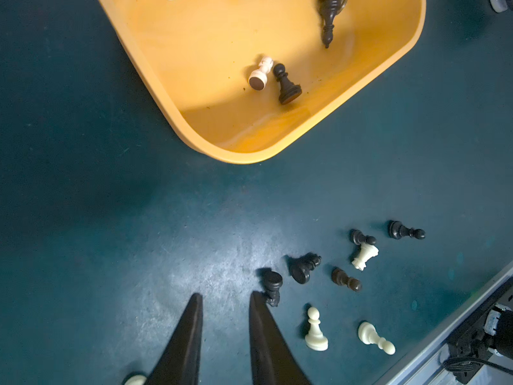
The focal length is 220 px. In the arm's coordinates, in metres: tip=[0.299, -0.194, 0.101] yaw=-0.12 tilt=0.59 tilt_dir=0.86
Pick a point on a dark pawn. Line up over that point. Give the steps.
Dark pawn: at (290, 91)
Going straight down, the gripper lands at: (187, 254)
Gap right in the picture ≈ 0.088 m
Gap up in the picture ≈ 0.130 m
Picture right, in the arm's axes = (cos(yaw), sin(yaw)) = (cos(-0.12), sin(-0.12)) = (0.993, -0.120)
Picture up, in the arm's axes = (-sin(yaw), cos(yaw)) = (0.120, 0.993)
Move = gap right × picture right + gap up × picture up = 0.088 × (0.993, -0.120) + 0.130 × (0.120, 0.993) = (0.103, 0.119) m
Goal = tip + move = (0.299, -0.194) + (0.103, 0.119) = (0.402, -0.075) m
Length of the move = √(0.103² + 0.119²) = 0.157 m
Lined up before moving (within 0.02 m)? 0.157 ≥ 0.02, so no
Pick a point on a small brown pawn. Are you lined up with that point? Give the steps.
Small brown pawn: at (340, 277)
Going straight down, the gripper lands at: (187, 254)
Gap right in the picture ≈ 0.159 m
Gap up in the picture ≈ -0.036 m
Picture right, in the arm's axes = (cos(yaw), sin(yaw)) = (cos(-0.12), sin(-0.12)) = (0.993, -0.120)
Picture up, in the arm's axes = (-sin(yaw), cos(yaw)) = (0.120, 0.993)
Move = gap right × picture right + gap up × picture up = 0.159 × (0.993, -0.120) + (-0.036) × (0.120, 0.993) = (0.154, -0.055) m
Goal = tip + move = (0.299, -0.194) + (0.154, -0.055) = (0.453, -0.249) m
Length of the move = √(0.154² + (-0.055)²) = 0.164 m
Lined up (within 0.02 m)? 0.164 ≥ 0.02, so no
